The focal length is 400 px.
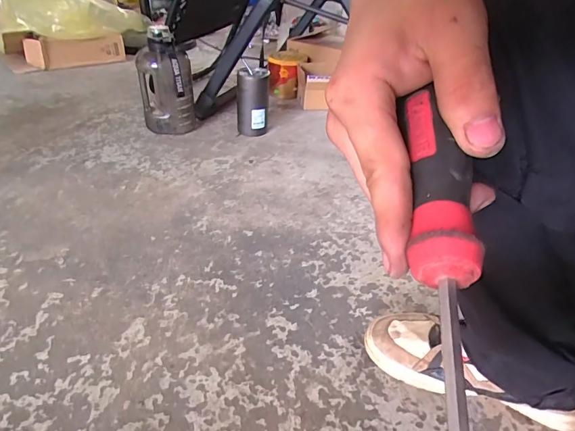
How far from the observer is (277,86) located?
149.6 cm

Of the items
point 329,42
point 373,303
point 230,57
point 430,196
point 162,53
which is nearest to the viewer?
point 430,196

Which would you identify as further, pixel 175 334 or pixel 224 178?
pixel 224 178

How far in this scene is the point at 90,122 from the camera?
1.103m

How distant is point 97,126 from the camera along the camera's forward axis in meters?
1.095

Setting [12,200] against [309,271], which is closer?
[309,271]

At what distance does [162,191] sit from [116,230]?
0.145 m

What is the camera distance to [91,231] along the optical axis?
29.06 inches

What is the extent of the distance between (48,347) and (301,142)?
0.814 metres

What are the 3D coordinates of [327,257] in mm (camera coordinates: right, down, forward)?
(73, 76, 712)

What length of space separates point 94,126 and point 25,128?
0.175 metres

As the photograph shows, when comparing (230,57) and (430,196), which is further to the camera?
(230,57)

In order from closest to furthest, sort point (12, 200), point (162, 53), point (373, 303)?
point (373, 303) < point (12, 200) < point (162, 53)

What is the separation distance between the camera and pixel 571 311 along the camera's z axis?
14.55 inches

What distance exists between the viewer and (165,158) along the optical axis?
980 mm

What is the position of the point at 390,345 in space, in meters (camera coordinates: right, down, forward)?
(0.133, 0.167, 0.508)

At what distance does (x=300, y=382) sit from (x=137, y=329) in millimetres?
240

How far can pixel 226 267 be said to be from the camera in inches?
26.53

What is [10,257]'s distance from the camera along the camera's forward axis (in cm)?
65.5

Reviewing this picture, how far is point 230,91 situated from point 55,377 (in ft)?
3.758

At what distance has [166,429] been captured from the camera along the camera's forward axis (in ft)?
1.450

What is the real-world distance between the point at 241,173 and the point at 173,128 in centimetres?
32.8

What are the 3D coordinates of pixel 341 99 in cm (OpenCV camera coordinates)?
(2.3, -4.9, 16.8)
